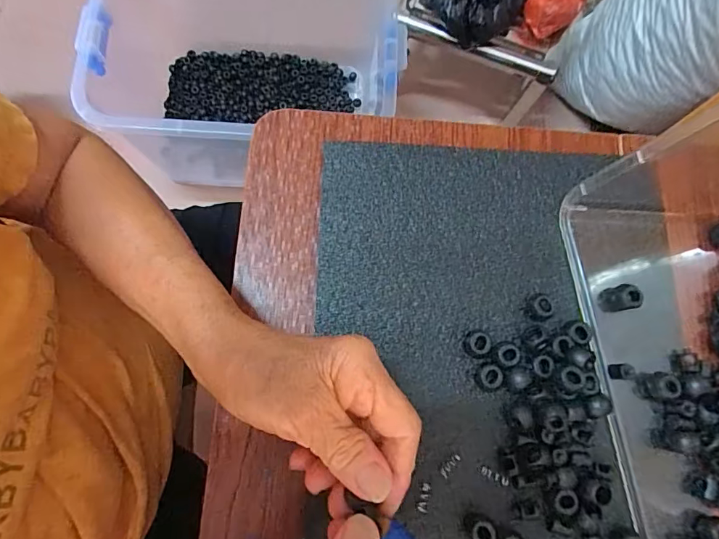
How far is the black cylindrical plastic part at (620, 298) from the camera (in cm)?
30.2
